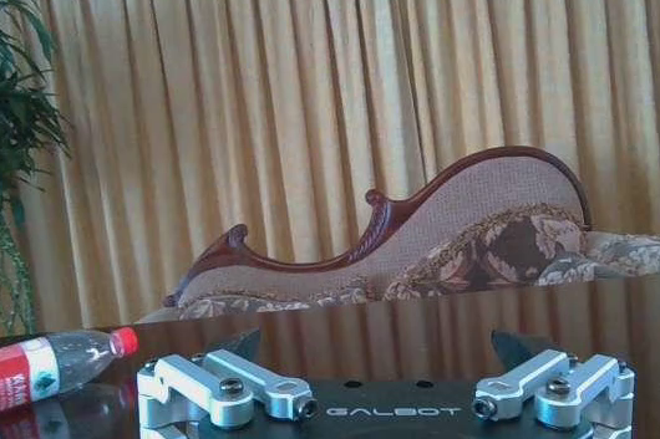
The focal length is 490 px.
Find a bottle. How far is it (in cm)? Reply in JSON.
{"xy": [3, 378], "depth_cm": 45.2}
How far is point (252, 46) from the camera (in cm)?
242.2
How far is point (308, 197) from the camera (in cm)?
244.4
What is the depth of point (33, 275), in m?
2.574
